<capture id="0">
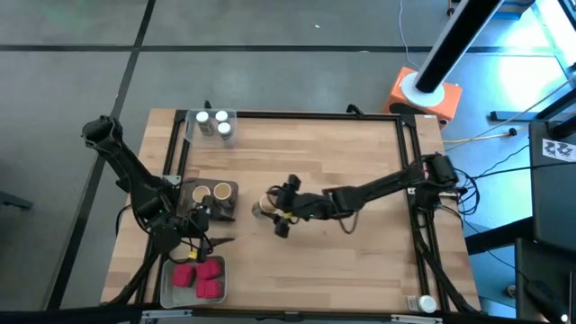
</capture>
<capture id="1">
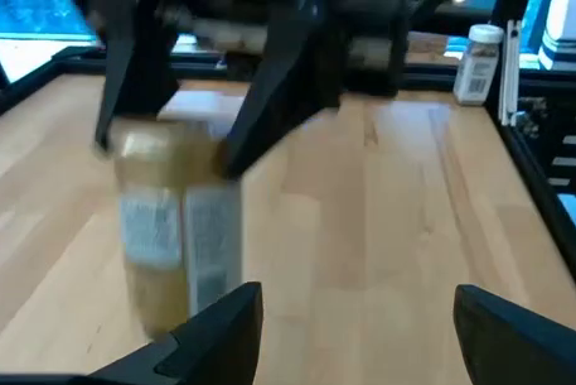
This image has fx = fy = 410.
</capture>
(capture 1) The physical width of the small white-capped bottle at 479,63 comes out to 5.1 cm.
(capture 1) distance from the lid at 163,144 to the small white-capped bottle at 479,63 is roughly 55.8 cm
